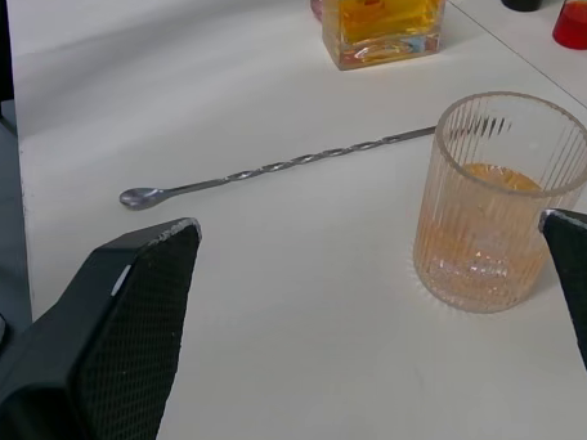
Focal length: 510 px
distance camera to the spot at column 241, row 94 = 38.5cm.
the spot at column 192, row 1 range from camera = 47.1cm.
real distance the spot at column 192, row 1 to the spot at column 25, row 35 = 14.8cm.
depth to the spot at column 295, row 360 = 25.1cm.
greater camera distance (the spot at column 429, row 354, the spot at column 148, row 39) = The spot at column 148, row 39.
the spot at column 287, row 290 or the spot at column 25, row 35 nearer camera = The spot at column 287, row 290.
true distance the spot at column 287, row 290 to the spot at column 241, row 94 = 17.7cm.
